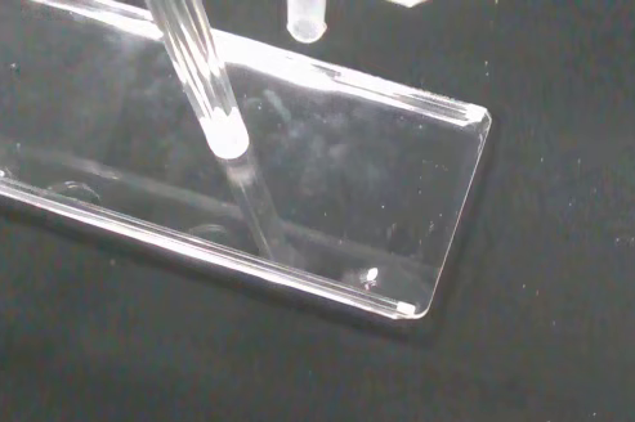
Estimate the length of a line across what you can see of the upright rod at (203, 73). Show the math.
True span: about 1.6 cm
Edge pixels: (182, 83), (224, 65)
Apparent span = sqrt((224 - 182)^2 + (83 - 65)^2) = 46 px
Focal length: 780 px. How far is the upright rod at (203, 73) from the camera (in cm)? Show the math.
Distance = focal length * true span / apparent span = 780 * 1.6 / 46 = 27.1 cm
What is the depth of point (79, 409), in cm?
29.5
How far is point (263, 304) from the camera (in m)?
0.307
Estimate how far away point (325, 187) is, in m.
0.319
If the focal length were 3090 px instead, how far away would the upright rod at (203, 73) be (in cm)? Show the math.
Distance = focal length * true span / apparent span = 3090 * 1.6 / 46 = 107.5 cm
